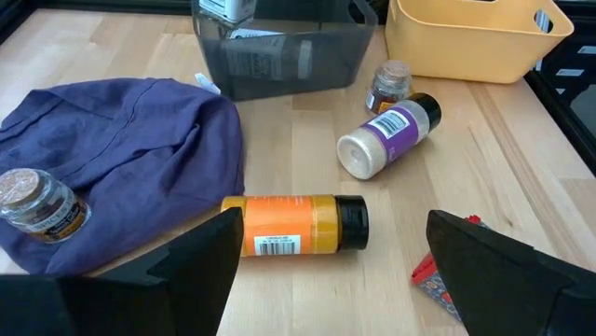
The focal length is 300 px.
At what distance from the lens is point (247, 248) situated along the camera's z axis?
0.734 feet

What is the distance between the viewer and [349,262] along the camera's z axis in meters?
0.252

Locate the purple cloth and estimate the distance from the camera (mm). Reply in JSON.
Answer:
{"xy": [121, 140], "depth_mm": 295}

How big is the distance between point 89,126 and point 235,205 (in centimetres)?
19.8

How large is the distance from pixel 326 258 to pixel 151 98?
239mm

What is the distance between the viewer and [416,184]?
0.302 m

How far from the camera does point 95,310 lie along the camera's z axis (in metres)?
0.043

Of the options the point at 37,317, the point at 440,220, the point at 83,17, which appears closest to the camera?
the point at 37,317

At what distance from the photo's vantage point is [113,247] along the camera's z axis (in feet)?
0.736

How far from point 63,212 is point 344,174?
0.788ft

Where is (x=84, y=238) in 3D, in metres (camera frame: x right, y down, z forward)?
(-0.163, 0.050, 0.225)

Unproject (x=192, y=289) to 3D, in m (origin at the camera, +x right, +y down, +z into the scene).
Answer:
(-0.025, 0.028, 0.070)

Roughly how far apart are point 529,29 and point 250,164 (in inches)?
15.82

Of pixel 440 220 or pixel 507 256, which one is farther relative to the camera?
pixel 440 220

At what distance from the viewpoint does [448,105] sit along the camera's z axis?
14.85 inches

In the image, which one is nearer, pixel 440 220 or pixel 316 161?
pixel 440 220

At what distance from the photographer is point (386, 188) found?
0.977 ft

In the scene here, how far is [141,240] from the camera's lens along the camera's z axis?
233mm
